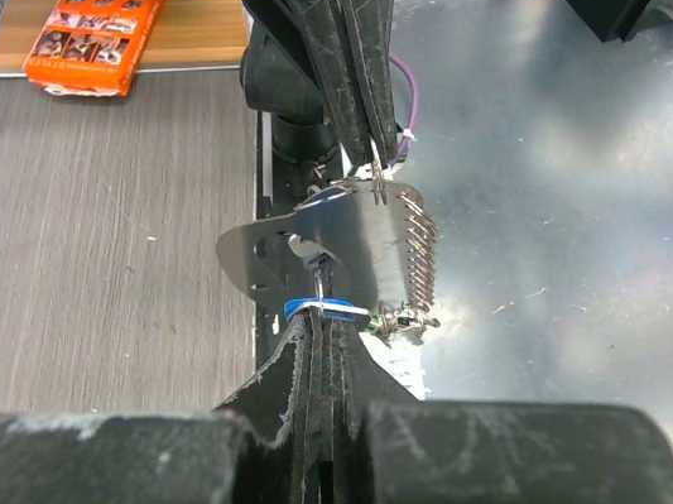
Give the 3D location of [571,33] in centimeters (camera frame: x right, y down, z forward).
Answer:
(27.9, -26.0, 59.3)

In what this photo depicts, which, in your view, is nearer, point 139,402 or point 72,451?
point 72,451

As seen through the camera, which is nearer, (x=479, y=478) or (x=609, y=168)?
(x=479, y=478)

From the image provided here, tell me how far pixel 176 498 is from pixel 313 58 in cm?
11.9

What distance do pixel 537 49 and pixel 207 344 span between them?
49.0 centimetres

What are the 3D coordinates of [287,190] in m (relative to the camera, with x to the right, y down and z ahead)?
(-0.047, -0.059, 0.480)

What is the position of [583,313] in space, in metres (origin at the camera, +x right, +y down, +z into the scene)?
(0.218, 0.055, 0.434)

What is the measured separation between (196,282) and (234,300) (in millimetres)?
39

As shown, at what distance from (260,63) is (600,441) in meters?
0.39

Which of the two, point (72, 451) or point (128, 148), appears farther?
point (128, 148)

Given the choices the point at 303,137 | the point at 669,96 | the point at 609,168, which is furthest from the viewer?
the point at 669,96

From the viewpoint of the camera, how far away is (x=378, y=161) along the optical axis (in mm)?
142

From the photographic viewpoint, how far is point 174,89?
54.4cm

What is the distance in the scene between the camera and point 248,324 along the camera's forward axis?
42.5 cm

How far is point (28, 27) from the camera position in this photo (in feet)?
1.85

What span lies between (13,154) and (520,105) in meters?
0.53

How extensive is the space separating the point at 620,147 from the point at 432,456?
0.58m

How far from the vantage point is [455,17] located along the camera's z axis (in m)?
0.60

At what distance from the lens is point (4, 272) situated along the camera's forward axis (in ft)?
1.45

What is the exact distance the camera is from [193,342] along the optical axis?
41.6 centimetres

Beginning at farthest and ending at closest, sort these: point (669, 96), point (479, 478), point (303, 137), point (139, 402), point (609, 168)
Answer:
point (669, 96) > point (609, 168) > point (303, 137) > point (139, 402) > point (479, 478)

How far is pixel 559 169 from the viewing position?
0.50m

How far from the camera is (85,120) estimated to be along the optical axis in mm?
521
